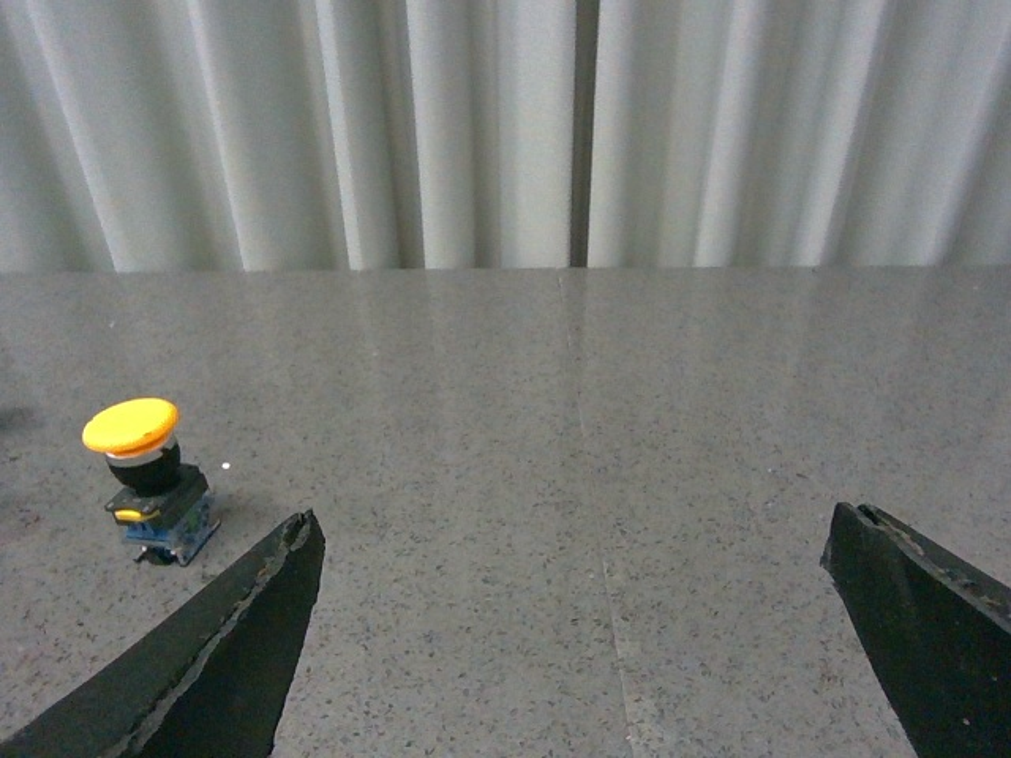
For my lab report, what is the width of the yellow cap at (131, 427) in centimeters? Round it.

roughly 4 centimetres

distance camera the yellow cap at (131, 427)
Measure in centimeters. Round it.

Looks like 28 centimetres.

